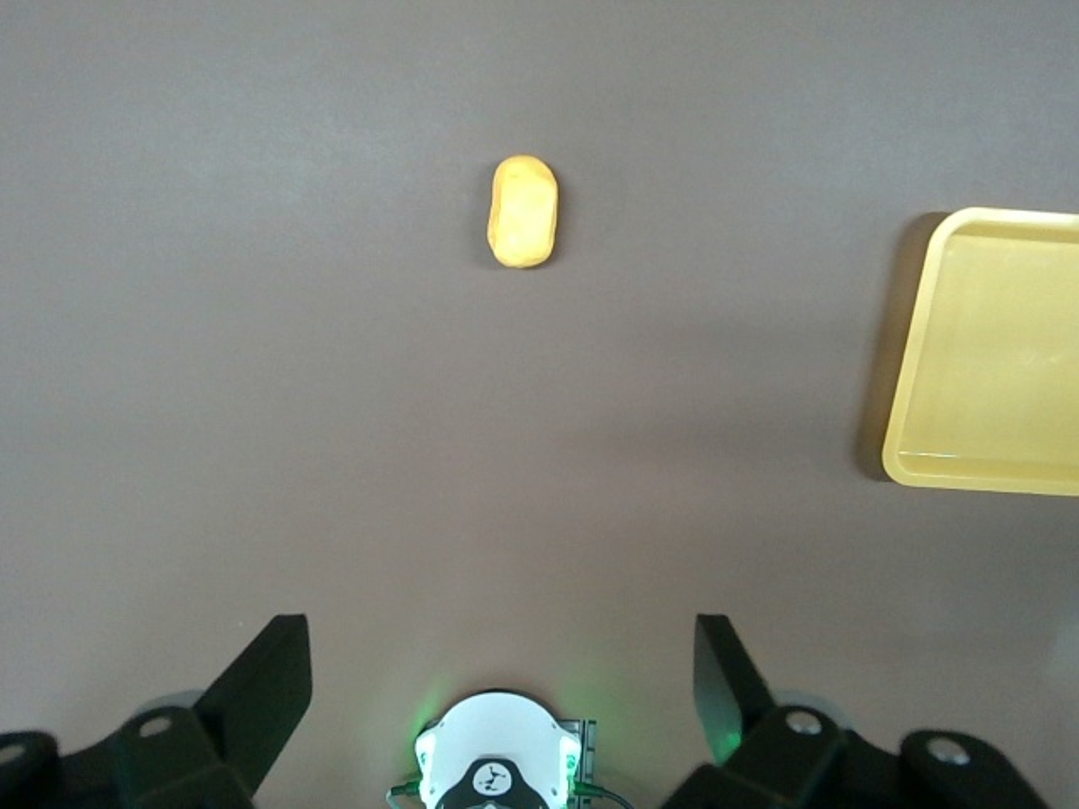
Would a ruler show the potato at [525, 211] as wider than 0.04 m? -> yes
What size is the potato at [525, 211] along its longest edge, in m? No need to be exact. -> 0.09 m
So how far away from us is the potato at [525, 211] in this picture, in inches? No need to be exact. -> 21 in
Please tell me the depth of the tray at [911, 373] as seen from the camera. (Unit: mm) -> 608 mm
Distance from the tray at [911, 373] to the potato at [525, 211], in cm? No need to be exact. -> 39 cm
